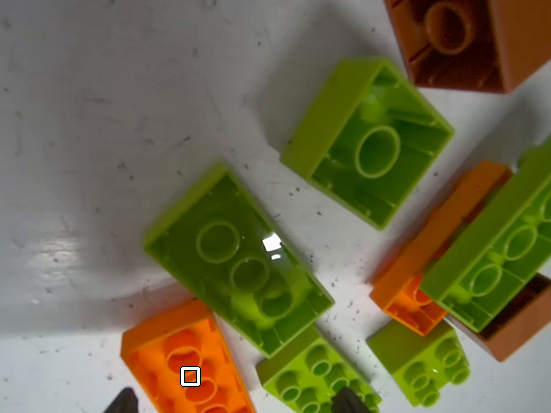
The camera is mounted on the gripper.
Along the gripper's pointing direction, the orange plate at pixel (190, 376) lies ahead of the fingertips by 1.8 cm.
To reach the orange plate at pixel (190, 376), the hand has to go left.
